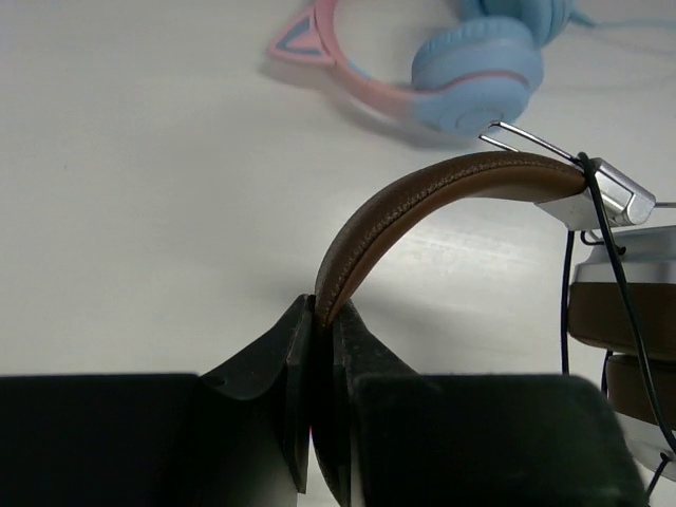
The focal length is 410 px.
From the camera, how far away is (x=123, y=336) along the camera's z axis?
0.285 m

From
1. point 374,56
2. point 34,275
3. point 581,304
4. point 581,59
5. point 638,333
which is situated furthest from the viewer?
point 581,59

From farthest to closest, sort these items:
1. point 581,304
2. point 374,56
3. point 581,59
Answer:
point 581,59 → point 374,56 → point 581,304

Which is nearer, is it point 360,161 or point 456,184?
point 456,184

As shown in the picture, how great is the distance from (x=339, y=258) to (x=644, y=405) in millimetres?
133

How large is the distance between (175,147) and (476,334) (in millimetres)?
266

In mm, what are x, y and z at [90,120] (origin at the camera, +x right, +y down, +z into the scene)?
(-185, -102, 301)

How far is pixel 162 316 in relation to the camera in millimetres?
290

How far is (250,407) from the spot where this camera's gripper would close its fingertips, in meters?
0.103

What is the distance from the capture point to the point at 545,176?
0.133 meters

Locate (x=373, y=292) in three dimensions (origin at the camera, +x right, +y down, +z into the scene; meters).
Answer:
(0.024, 0.024, 0.309)

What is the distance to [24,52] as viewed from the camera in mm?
302

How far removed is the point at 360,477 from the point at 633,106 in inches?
17.23

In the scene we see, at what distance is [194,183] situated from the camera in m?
0.304

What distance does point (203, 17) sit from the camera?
0.321 m

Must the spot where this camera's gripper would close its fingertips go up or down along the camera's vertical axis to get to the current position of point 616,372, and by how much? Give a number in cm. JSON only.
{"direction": "down", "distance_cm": 3.0}

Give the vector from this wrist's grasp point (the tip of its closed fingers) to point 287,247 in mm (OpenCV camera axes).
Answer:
(-33, -25, 156)

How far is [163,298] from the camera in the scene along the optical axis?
29.1 centimetres

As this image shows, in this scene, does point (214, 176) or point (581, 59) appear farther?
point (581, 59)

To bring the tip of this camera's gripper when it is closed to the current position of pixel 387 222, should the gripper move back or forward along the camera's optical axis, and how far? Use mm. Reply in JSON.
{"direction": "back", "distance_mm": 26}

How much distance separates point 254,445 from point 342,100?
1.019ft

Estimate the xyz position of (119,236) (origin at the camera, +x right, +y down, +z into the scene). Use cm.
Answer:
(-15.8, -1.7, 29.3)

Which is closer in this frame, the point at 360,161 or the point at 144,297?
the point at 144,297

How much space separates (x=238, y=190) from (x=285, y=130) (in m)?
0.060

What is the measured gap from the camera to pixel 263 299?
0.299 meters

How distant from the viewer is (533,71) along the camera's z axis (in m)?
0.275
